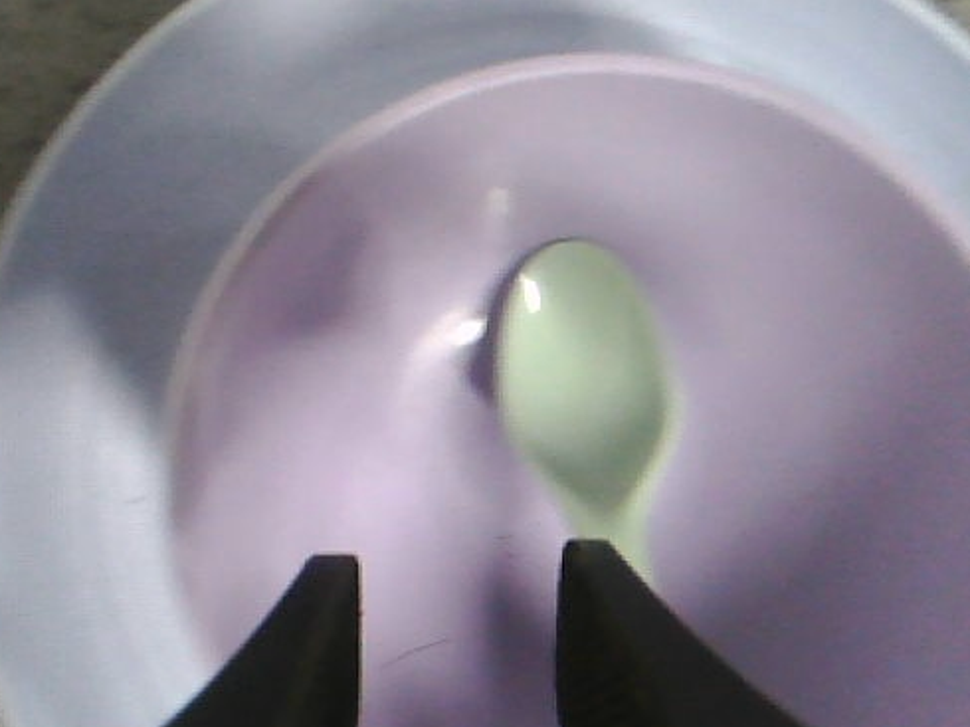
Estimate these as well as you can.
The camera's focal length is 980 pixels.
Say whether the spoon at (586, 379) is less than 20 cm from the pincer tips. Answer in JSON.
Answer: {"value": true}
